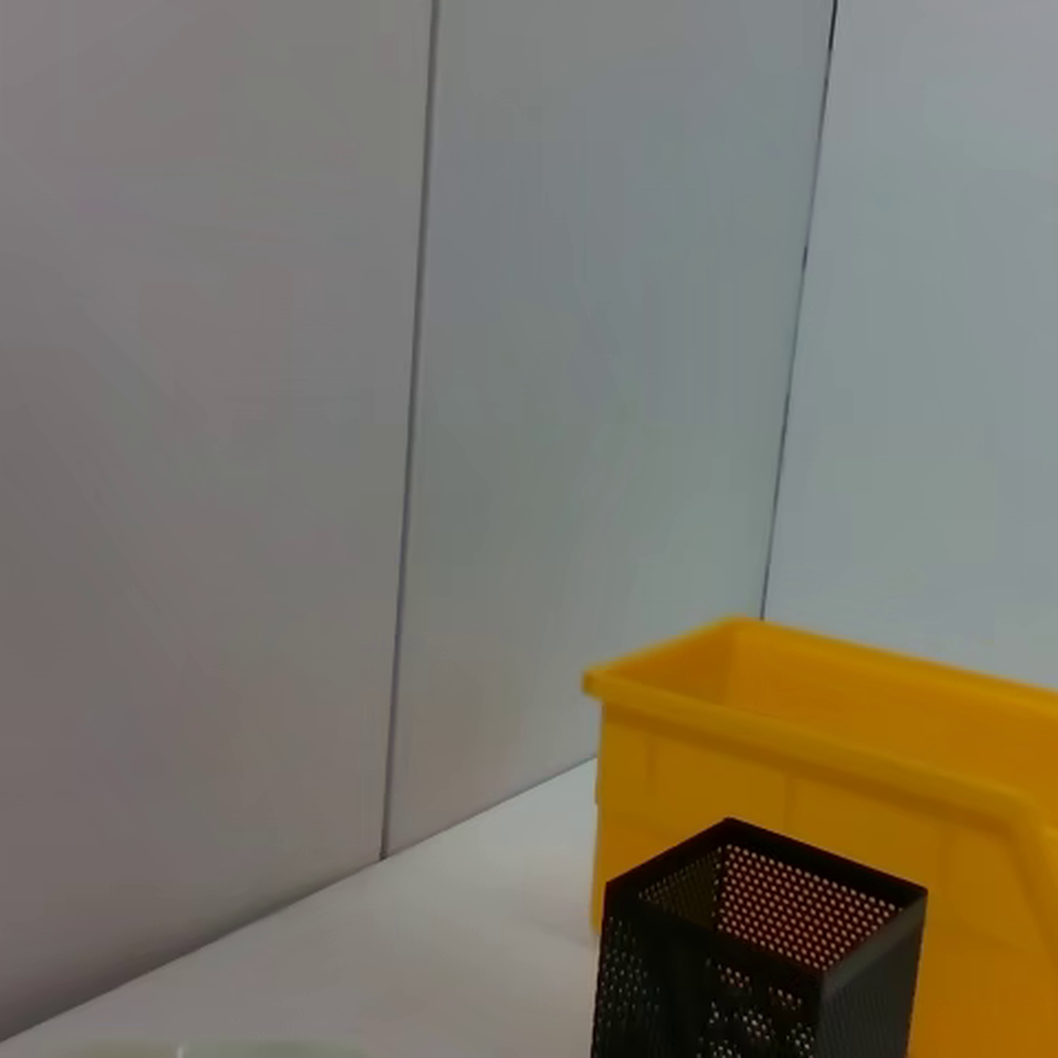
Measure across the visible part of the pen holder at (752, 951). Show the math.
Actual size ≈ 9.7 cm
Edge pixels: (600, 938), (920, 938)
Size in pixels = 920 - 600 = 320 px
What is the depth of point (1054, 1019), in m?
0.482
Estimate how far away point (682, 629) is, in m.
0.869
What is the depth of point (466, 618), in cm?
65.9
